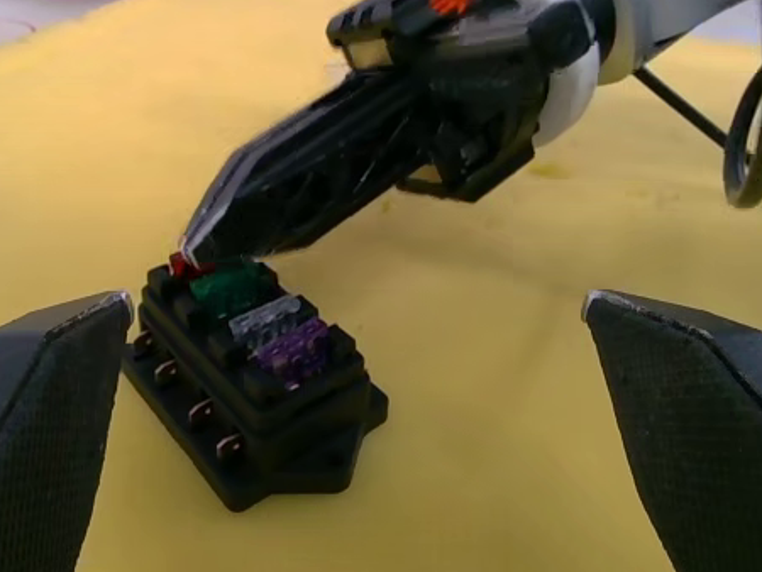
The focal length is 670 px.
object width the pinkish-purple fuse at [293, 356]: 0.016 m
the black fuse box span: 0.075 m
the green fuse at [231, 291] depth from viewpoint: 0.181 m
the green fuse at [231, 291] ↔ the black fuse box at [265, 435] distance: 0.041 m
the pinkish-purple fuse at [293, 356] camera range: 0.160 m
